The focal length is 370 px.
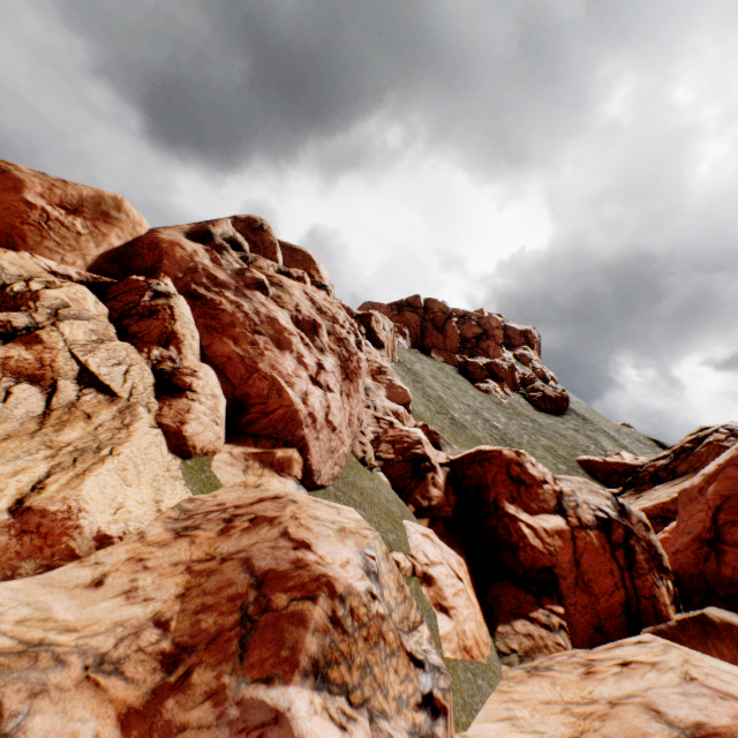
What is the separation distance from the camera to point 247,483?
7.88 metres

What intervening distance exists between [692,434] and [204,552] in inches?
1683

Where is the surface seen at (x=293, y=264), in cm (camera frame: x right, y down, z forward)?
(-367, -508, 1795)

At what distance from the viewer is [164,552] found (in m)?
4.98

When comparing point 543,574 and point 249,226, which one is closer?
point 543,574

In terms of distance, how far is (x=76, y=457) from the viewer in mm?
5430

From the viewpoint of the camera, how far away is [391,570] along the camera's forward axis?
5.44 meters

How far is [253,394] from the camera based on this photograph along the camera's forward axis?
9797mm

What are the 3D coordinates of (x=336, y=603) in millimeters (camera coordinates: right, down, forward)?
(-358, 2554, 4016)

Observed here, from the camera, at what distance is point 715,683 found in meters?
6.93

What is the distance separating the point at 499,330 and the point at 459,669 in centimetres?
7447

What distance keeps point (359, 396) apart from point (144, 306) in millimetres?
7077

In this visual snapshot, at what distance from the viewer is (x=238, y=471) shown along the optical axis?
821 centimetres

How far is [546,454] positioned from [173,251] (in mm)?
43543

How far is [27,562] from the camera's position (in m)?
4.36

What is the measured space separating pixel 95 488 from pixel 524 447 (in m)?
43.6

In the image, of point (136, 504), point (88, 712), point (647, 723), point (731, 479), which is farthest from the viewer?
point (731, 479)

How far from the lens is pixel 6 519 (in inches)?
166

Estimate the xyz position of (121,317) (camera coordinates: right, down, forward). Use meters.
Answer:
(-5.79, -1.20, 8.64)

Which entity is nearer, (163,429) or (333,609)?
(333,609)

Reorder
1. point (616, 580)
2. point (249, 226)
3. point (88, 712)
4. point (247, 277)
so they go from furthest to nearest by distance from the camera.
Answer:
1. point (249, 226)
2. point (616, 580)
3. point (247, 277)
4. point (88, 712)

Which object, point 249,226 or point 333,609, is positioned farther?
point 249,226

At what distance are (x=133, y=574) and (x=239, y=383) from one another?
18.8ft
